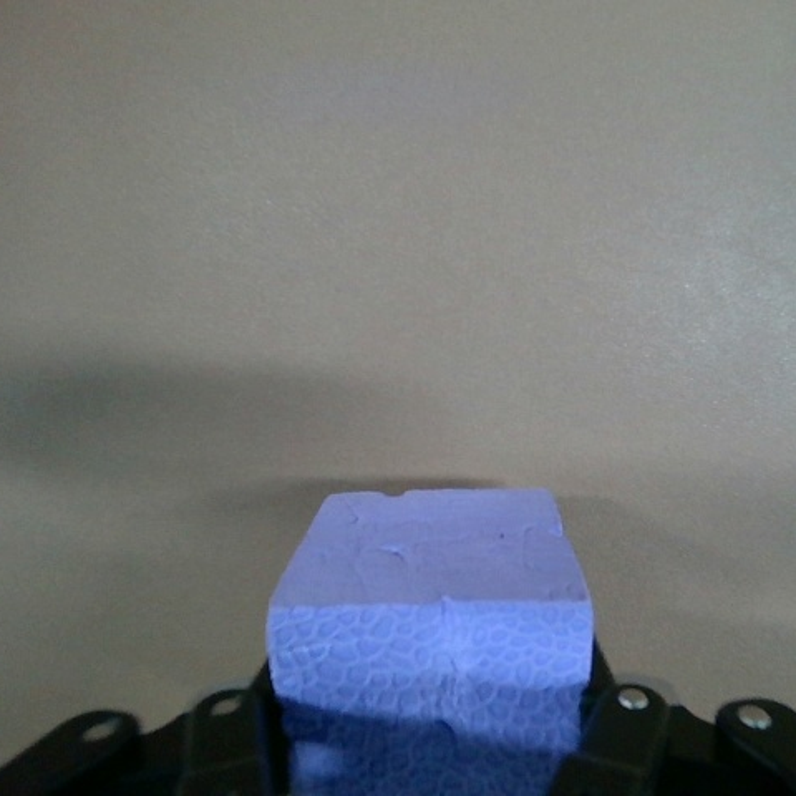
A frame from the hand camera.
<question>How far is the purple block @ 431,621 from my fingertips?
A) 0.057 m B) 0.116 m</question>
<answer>A) 0.057 m</answer>
